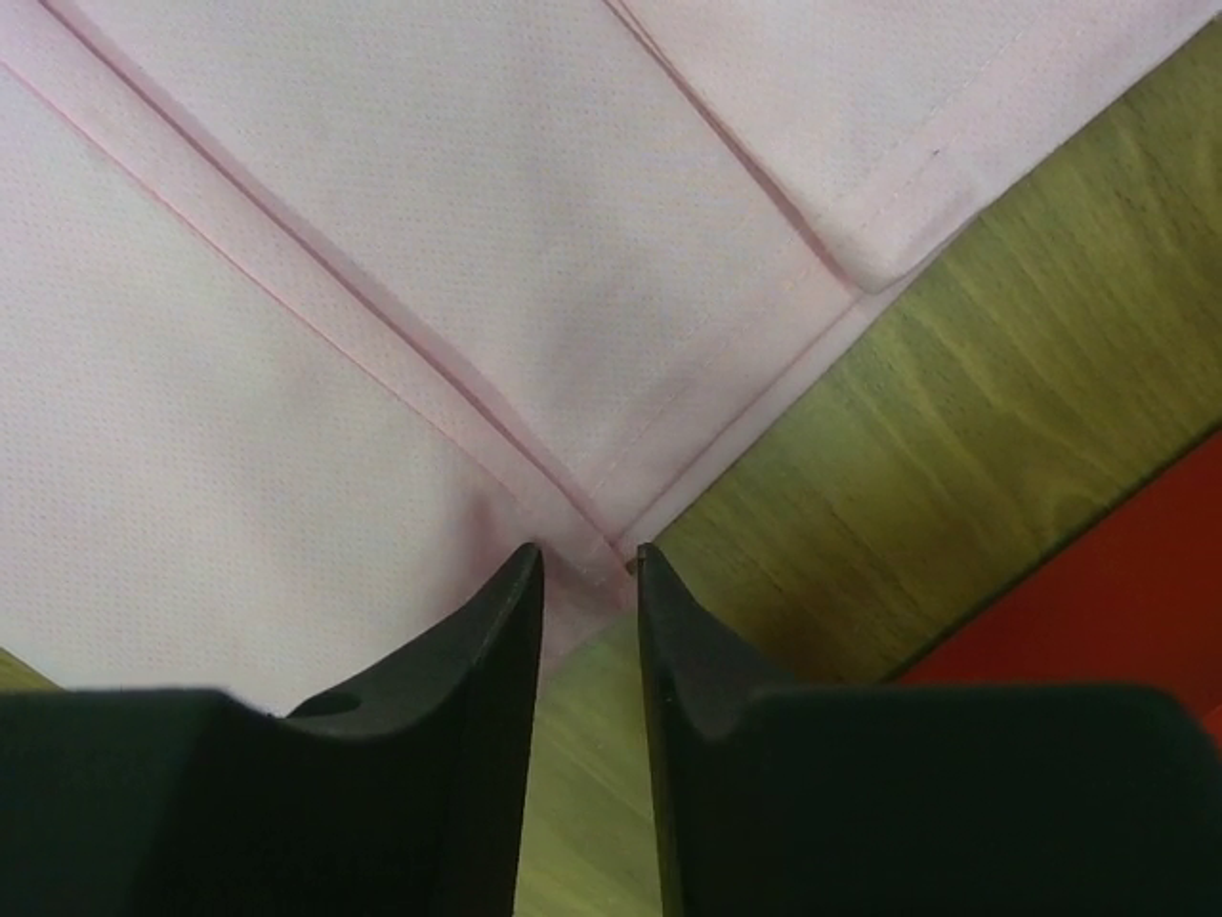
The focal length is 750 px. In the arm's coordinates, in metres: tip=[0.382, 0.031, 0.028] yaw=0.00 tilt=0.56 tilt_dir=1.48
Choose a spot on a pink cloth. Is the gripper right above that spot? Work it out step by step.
Pink cloth: pixel (388, 291)
Going straight down, the gripper lands at: (584, 537)
Error right in the image ≈ -0.035 m
Error up in the image ≈ 0.052 m
Image right, in the arm's axes = (cos(yaw), sin(yaw)) = (cos(0.00), sin(0.00)) = (1.000, 0.000)
Image up, in the arm's axes = (-sin(yaw), cos(yaw)) = (0.000, 1.000)
Move = error right · image right + error up · image up = -0.035 · (1.000, 0.000) + 0.052 · (0.000, 1.000) = (-0.035, 0.052) m
New position = tip + move = (0.382, 0.031) + (-0.035, 0.052) = (0.347, 0.083) m
Distance to move = √((-0.035)² + 0.052²) = 0.063 m
Lined up (within 0.02 m)? 0.063 ≥ 0.02, so no
